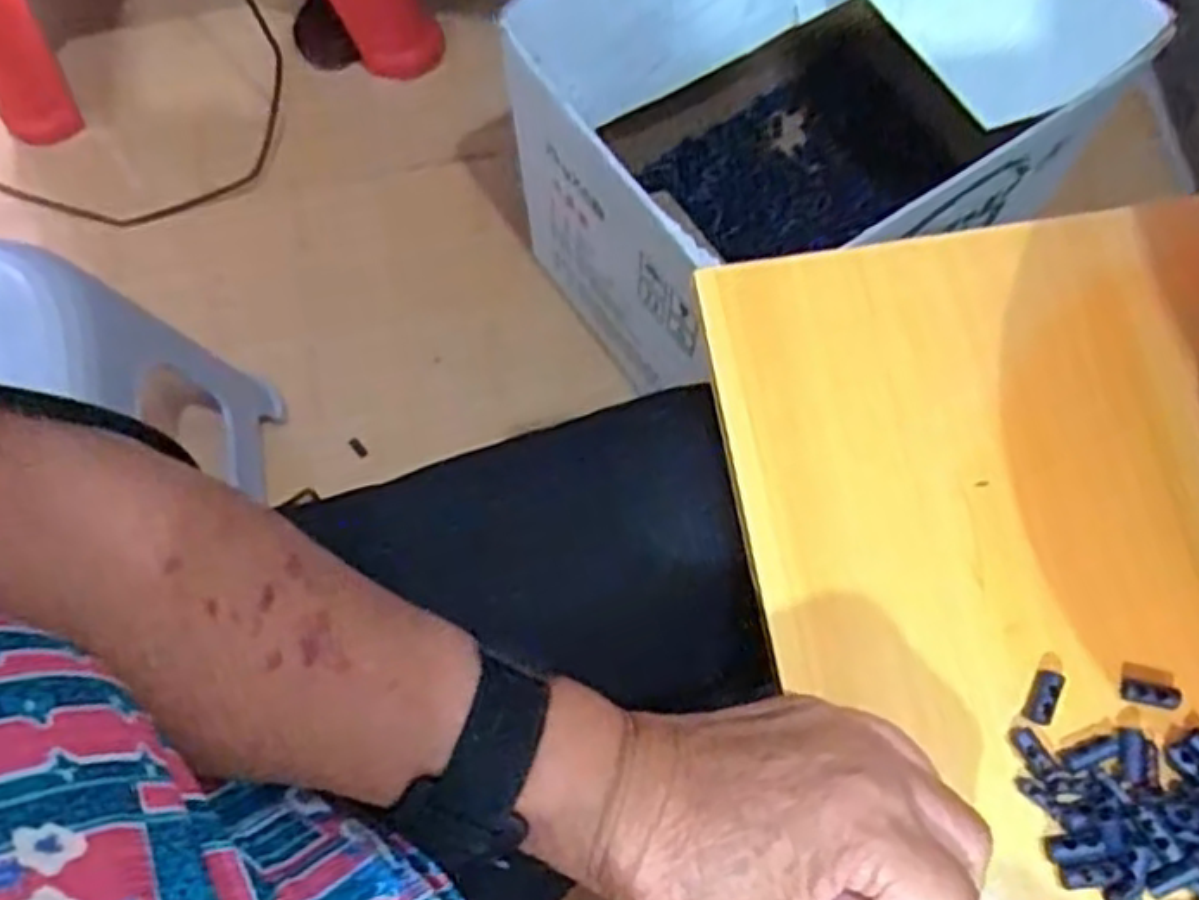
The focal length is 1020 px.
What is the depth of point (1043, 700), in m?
0.350
